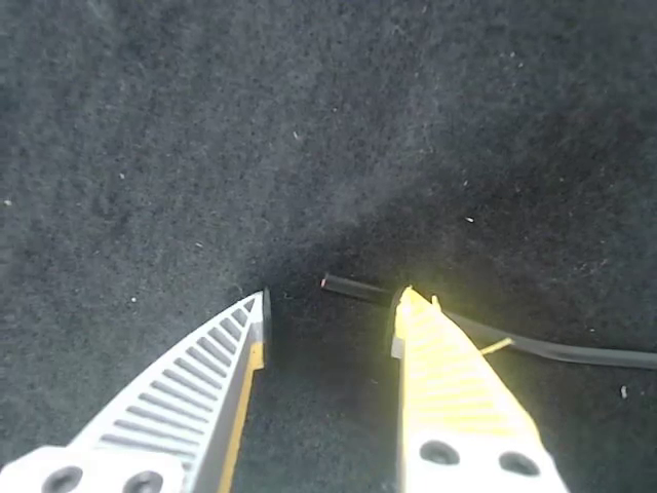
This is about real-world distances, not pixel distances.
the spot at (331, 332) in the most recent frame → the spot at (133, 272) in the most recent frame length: 5.1 cm
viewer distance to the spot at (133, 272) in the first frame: 11.4 cm
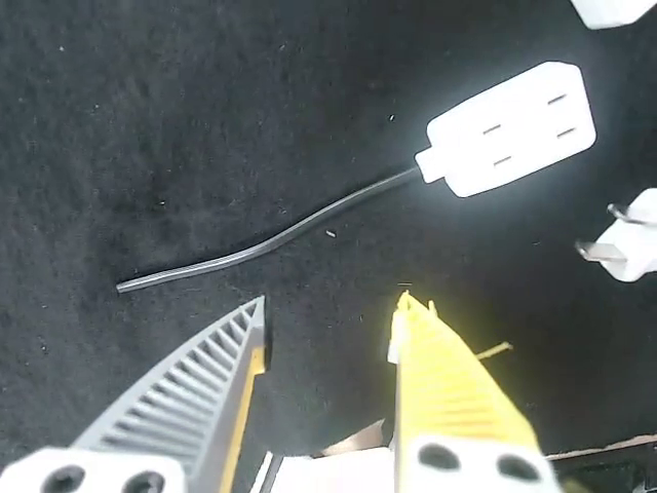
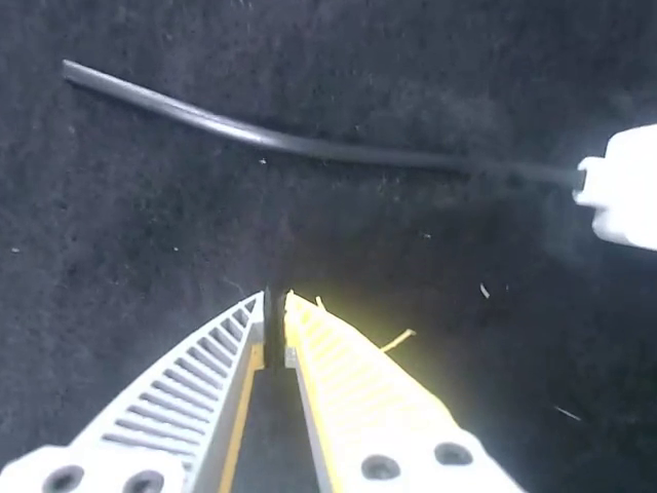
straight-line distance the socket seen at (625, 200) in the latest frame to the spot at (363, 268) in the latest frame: 6.2 cm
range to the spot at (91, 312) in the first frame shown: 11.7 cm
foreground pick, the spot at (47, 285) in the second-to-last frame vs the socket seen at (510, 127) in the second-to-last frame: The socket seen at (510, 127) in the second-to-last frame
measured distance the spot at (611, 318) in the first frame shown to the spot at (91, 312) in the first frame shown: 12.8 cm
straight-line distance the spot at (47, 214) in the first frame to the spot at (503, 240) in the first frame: 10.8 cm
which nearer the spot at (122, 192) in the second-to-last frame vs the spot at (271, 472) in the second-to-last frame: The spot at (122, 192) in the second-to-last frame
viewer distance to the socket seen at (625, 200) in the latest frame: 10.5 cm
